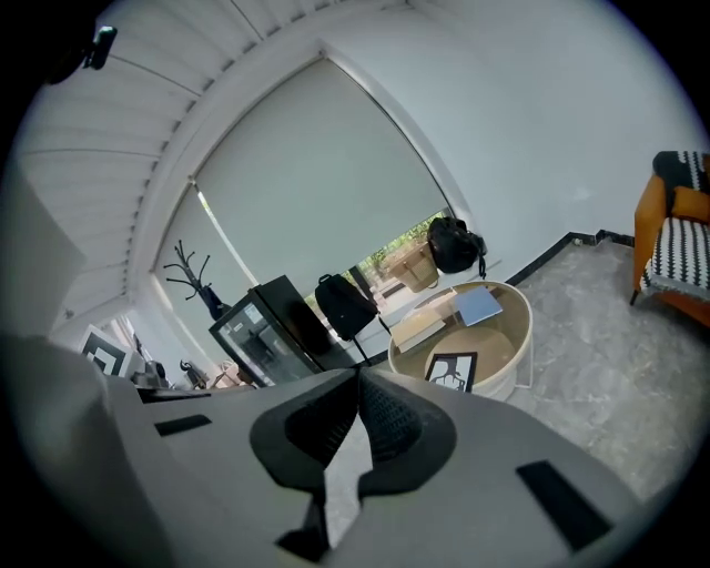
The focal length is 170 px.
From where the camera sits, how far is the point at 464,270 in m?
1.081

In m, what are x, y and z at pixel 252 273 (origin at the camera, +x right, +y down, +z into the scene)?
(-1.058, -0.096, 1.507)

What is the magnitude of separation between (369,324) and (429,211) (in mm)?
1021

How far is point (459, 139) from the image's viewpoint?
0.824 m

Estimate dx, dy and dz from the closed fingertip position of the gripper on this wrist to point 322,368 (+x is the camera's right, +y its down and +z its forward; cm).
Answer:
(-22.9, 49.9, 89.5)

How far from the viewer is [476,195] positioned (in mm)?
937

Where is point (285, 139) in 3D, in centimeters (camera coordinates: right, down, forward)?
(-62.5, -123.0, 110.8)

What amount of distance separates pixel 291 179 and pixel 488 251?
165.4 centimetres

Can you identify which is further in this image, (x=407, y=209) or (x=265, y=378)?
(x=407, y=209)

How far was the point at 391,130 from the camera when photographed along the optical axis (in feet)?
3.422

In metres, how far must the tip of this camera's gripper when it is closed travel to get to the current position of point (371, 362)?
1.482

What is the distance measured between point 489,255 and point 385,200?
897mm

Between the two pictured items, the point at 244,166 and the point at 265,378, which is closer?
the point at 265,378

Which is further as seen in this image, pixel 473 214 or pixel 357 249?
pixel 357 249

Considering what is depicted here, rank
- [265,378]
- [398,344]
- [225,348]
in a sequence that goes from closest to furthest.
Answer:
1. [398,344]
2. [225,348]
3. [265,378]

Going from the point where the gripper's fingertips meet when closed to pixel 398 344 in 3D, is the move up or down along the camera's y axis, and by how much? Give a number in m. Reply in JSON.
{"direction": "down", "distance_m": 0.213}

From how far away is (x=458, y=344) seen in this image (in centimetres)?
62.7

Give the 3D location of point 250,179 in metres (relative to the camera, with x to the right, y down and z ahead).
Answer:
(-0.990, -0.948, 1.231)

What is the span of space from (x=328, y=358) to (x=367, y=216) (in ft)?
3.679

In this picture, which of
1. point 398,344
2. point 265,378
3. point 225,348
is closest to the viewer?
point 398,344

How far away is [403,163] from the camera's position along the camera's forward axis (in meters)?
1.123

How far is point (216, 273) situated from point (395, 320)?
6.296ft

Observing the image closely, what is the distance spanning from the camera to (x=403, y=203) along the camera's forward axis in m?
1.223

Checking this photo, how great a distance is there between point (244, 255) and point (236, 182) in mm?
716

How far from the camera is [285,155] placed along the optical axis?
3.799ft

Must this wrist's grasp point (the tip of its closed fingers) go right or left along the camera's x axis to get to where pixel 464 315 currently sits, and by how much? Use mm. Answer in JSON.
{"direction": "right", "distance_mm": 455}

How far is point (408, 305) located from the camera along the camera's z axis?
4.008 feet
